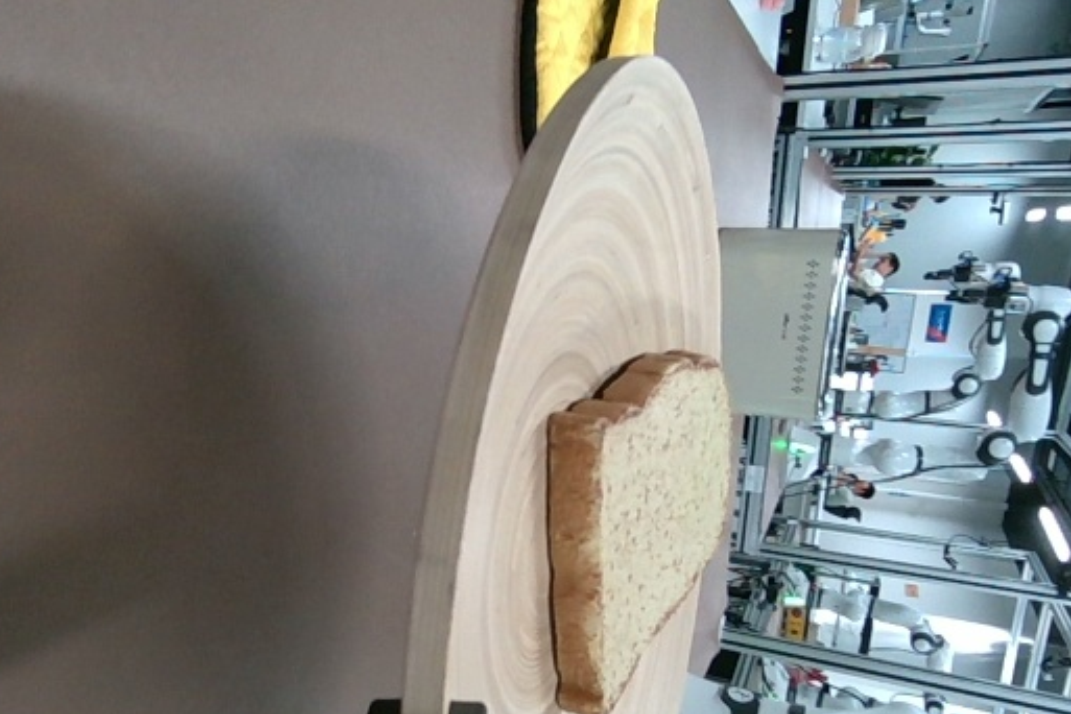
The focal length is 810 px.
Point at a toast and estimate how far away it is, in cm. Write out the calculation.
Pixel: (648, 516)
Edges: (638, 355), (638, 662)
Apparent size = 662 - 355 = 307 px
True size ≈ 10.5 cm
Distance from the camera = focal length * true size / apparent size = 810 * 10.5 / 307 = 27.7 cm
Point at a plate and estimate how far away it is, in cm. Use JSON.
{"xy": [577, 280], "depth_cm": 23.1}
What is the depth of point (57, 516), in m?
0.25
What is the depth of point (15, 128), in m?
0.22
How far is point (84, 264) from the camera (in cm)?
24.4
